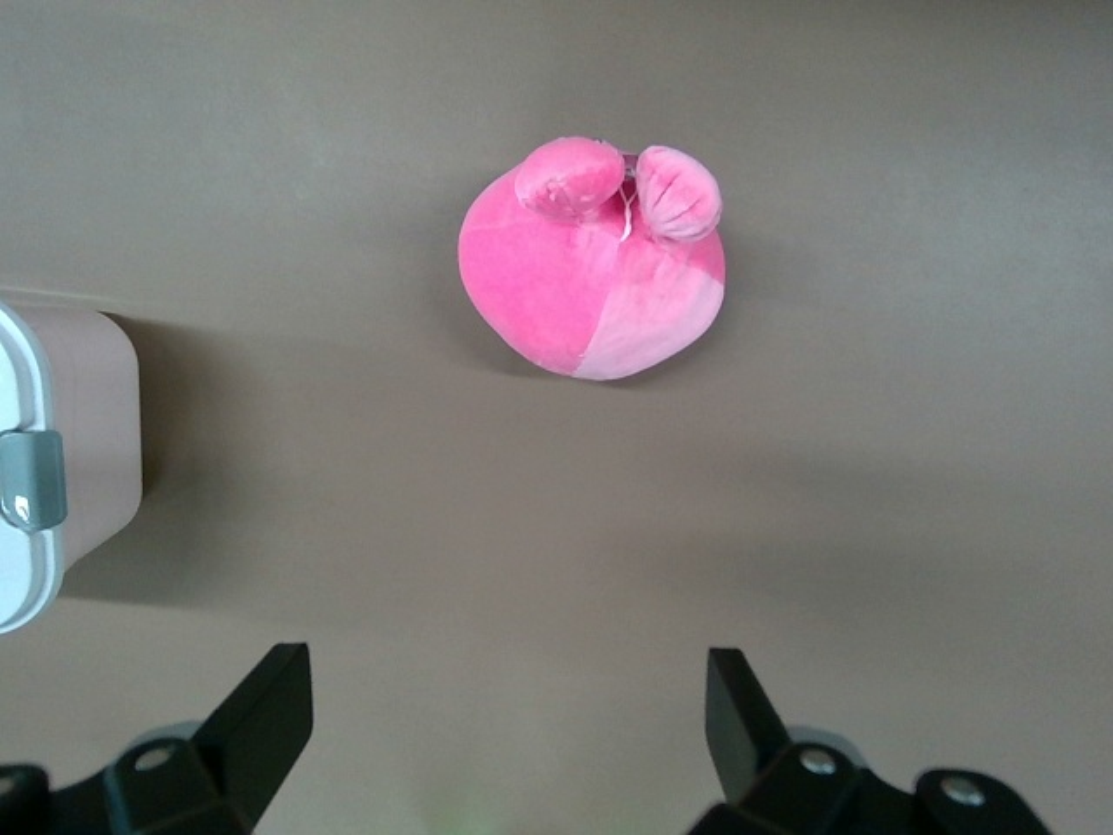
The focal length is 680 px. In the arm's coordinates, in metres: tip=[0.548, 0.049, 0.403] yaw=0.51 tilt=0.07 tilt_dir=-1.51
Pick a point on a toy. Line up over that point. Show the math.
Toy: at (593, 265)
Spot straight below the gripper: (557, 404)
Gap right in the picture ≈ 0.026 m
Gap up in the picture ≈ 0.107 m
Picture right, in the arm's axes = (cos(yaw), sin(yaw)) = (cos(0.51), sin(0.51)) = (0.873, 0.488)
Picture up, in the arm's axes = (-sin(yaw), cos(yaw)) = (-0.488, 0.873)
Move = gap right × picture right + gap up × picture up = 0.026 × (0.873, 0.488) + 0.107 × (-0.488, 0.873) = (-0.030, 0.106) m
New position = tip + move = (0.548, 0.049) + (-0.030, 0.106) = (0.518, 0.155) m
Length of the move = √((-0.030)² + 0.106²) = 0.110 m
Lined up before the move (within 0.02 m)? 0.110 ≥ 0.02, so no
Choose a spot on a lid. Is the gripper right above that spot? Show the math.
Lid: at (32, 474)
Spot straight below the gripper: (557, 404)
Gap right in the picture ≈ -0.330 m
Gap up in the picture ≈ -0.016 m
Picture right, in the arm's axes = (cos(yaw), sin(yaw)) = (cos(0.51), sin(0.51)) = (0.873, 0.488)
Picture up, in the arm's axes = (-sin(yaw), cos(yaw)) = (-0.488, 0.873)
Move = gap right × picture right + gap up × picture up = -0.330 × (0.873, 0.488) + (-0.016) × (-0.488, 0.873) = (-0.280, -0.175) m
New position = tip + move = (0.548, 0.049) + (-0.280, -0.175) = (0.268, -0.126) m
Length of the move = √((-0.280)² + (-0.175)²) = 0.330 m
Lined up (within 0.02 m)? 0.330 ≥ 0.02, so no
